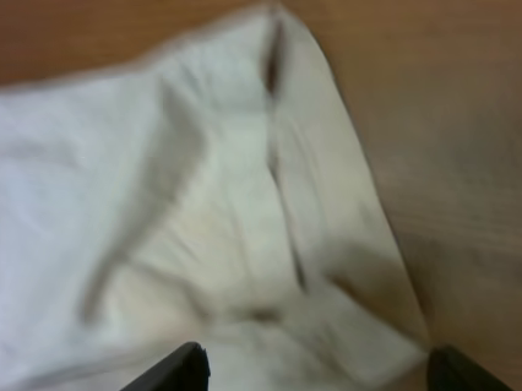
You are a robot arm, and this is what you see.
Q1. Is the gripper pointing at the cloth @ (157, 218) tightly enough, meaning within 2 in? Return a boolean.
A1. False

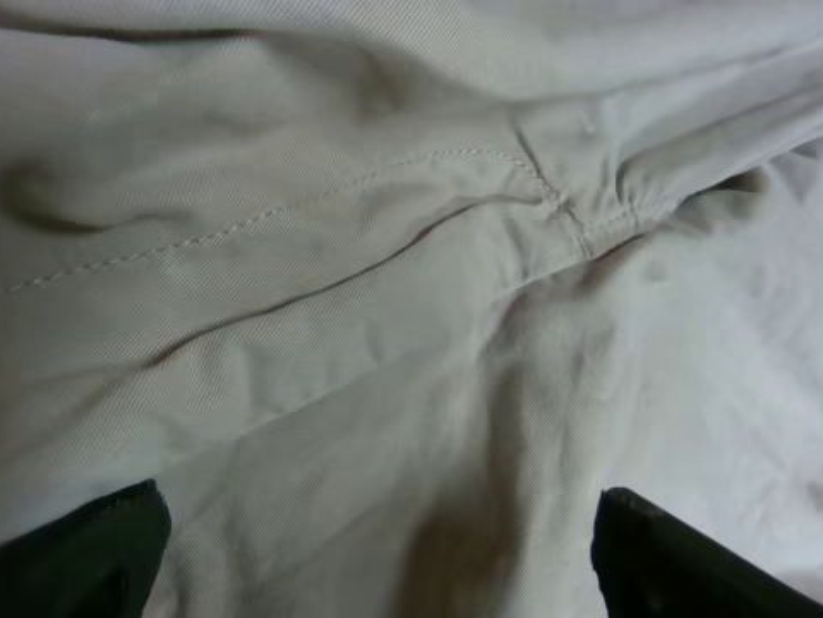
Q2. Is the gripper pointing at the pale cloth @ (402, 268) tightly enough, meaning within 2 in? Return a boolean.
A2. True

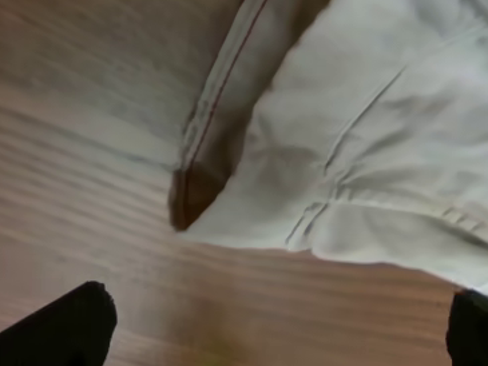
Q3. Is the gripper pointing at the pale cloth @ (475, 148) tightly enough, meaning within 1.8 in? Return a boolean.
A3. False

